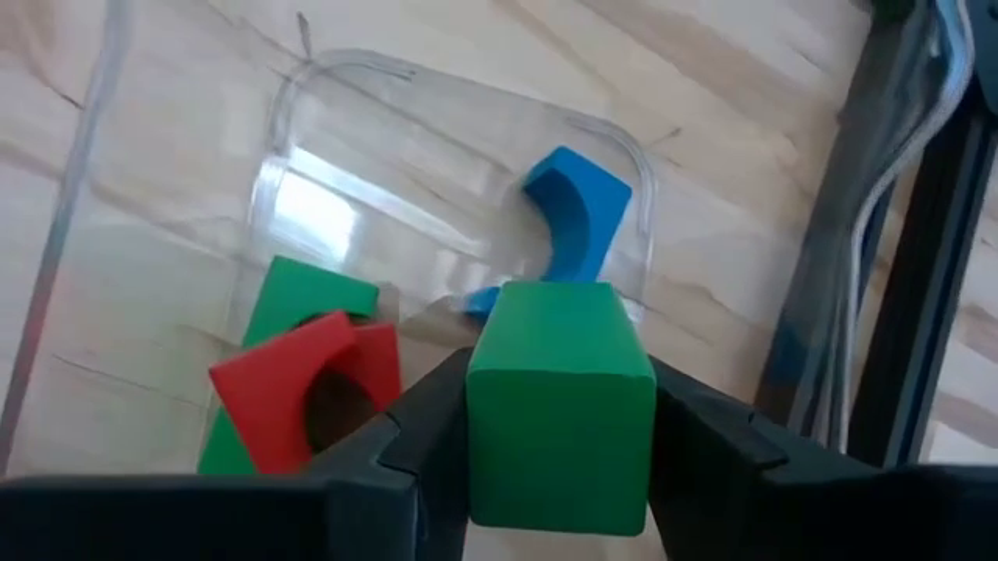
Operator: Does the chunky green block seen at (559, 384) measure wider than 0.013 meters across? Return a boolean.
Robot: true
Operator: How much distance separates the camera from the chunky green block seen at (559, 384)?
Robot: 0.079 meters
